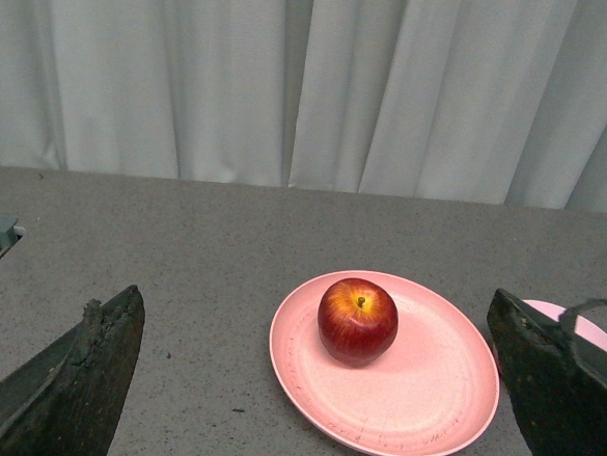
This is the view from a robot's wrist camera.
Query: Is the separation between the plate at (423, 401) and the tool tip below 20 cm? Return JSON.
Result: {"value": false}
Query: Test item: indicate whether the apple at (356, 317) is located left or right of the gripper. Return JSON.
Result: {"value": "right"}
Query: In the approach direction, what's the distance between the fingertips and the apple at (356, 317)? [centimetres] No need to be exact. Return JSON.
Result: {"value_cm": 21}
